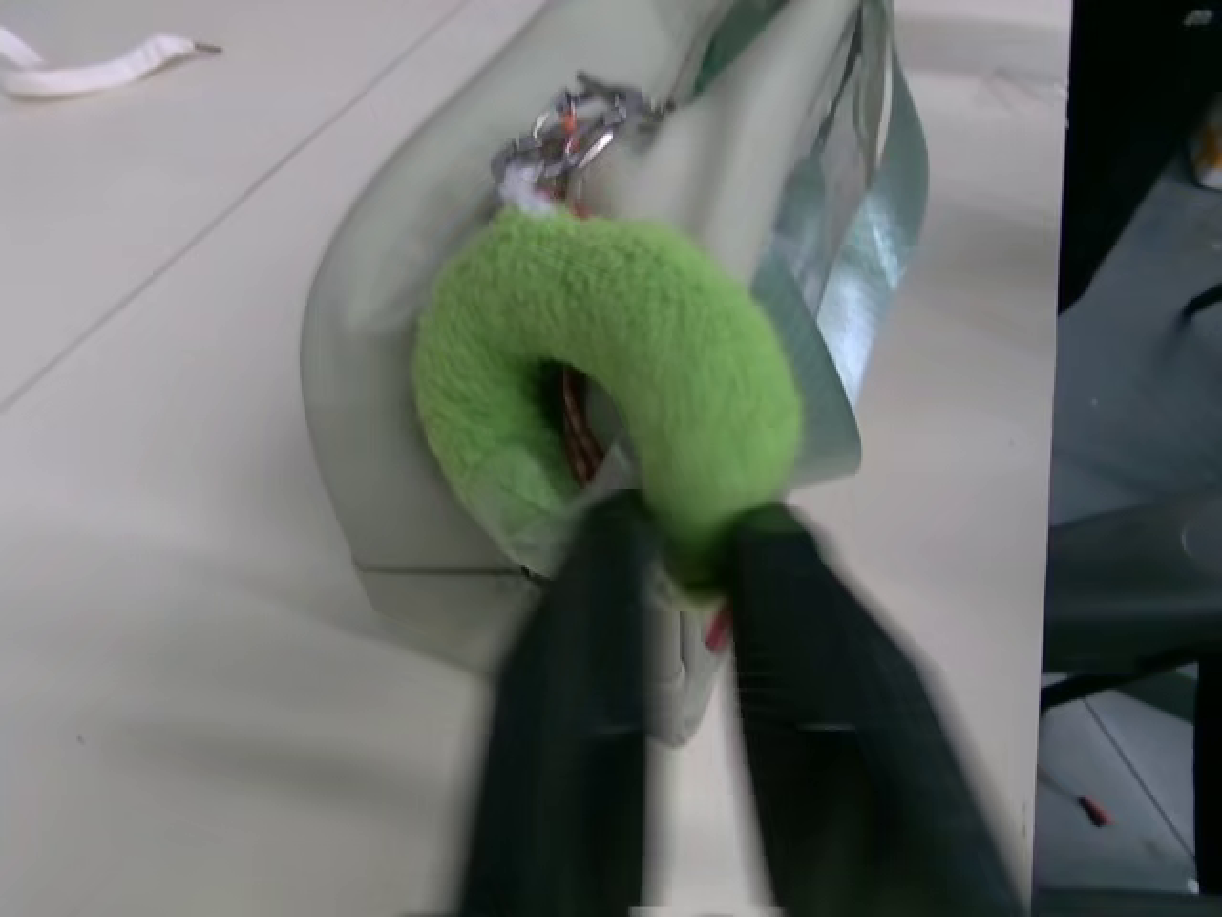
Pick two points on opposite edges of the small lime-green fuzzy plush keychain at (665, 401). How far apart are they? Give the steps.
Physical span ≈ 5.0 cm
Endpoints: (417, 348), (800, 431)
Apparent span = sqrt((800 - 417)^2 + (431 - 348)^2) = 392 px
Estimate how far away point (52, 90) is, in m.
0.40
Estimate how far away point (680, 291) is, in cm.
8.3
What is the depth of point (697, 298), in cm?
8.3
